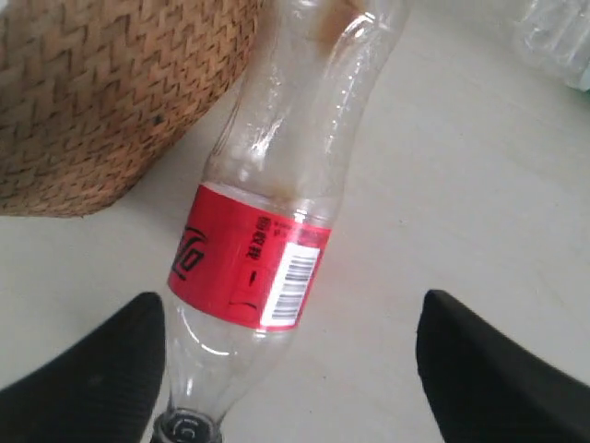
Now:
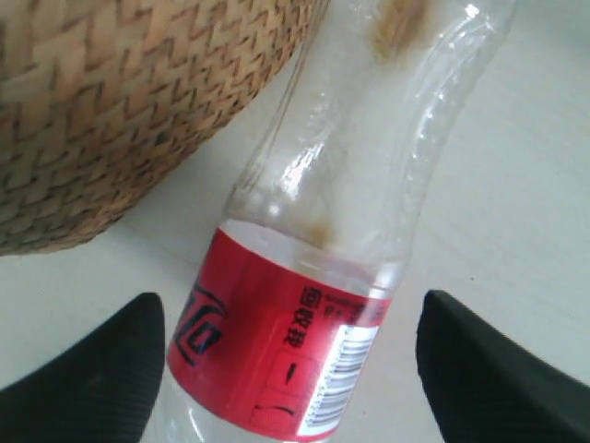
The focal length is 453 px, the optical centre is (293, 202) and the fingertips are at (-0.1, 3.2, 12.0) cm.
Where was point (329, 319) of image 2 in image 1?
[277, 239]
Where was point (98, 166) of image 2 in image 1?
[118, 138]
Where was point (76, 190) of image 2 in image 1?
[104, 155]
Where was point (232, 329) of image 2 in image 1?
[210, 251]
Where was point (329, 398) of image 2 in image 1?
[284, 298]
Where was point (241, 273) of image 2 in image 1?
[215, 211]
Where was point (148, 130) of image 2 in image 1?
[149, 113]
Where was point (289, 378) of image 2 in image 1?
[251, 282]
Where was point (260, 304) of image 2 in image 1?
[228, 230]
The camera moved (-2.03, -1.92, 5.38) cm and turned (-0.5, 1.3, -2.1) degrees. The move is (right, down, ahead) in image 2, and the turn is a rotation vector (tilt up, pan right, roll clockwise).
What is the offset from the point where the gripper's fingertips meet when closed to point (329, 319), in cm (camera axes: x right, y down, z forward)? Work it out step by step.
Match in image 1: (277, 239)
Lens distortion: small
Corrected for the turn = (277, 239) rotated by (0.5, -1.3, 2.1) degrees = (265, 234)
Shift in y = 234 - 319 = -85 px
Pixels from centre = 234 - 202 = 32 px
Depth = (focal length · move down - pixels from centre · move ahead) / shift = (453 · (-1.92) - 32 · 5.38) / (-85) = (-869.76 - 172.16) / (-85) = -1041.92 / (-85) = 12.3 cm
Right of the camera = (x - centre x) · depth / focal length = (329 - 293) · 12.3 / 453 = 1.0 cm
Down from the camera = (y - centre y) · depth / focal length = (319 - 202) · 12.3 / 453 = 3.2 cm
Offset = (right, down, depth) - fingertips = (1.0, 3.2, 12.3) - (-0.1, 3.2, 12.0) = (1.1, 0.0, 0.3) cm
If I closed now, would that point be between the fingertips? yes
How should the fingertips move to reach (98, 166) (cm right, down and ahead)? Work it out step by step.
Match in image 1: (118, 138)
Lens distortion: small
Corrected for the turn = (118, 138) rotated by (0.5, -1.3, 2.1) degrees = (108, 127)
Shift in y = 127 - 166 = -39 px
Pixels from centre = 127 - 202 = -75 px
Depth = (focal length · move down - pixels from centre · move ahead) / shift = (453 · (-1.92) - (-75) · 5.38) / (-39) = (-869.76 - (-403.5)) / (-39) = -466.26 / (-39) = 12.0 cm
Right of the camera = (x - centre x) · depth / focal length = (98 - 293) · 12.0 / 453 = -5.2 cm
Down from the camera = (y - centre y) · depth / focal length = (166 - 202) · 12.0 / 453 = -1.0 cm
Offset = (right, down, depth) - fingertips = (-5.2, -1.0, 12.0) - (-0.1, 3.2, 12.0) = (-5.1, -4.2, 0.0) cm
If I closed now, would that point be between the fingertips? no
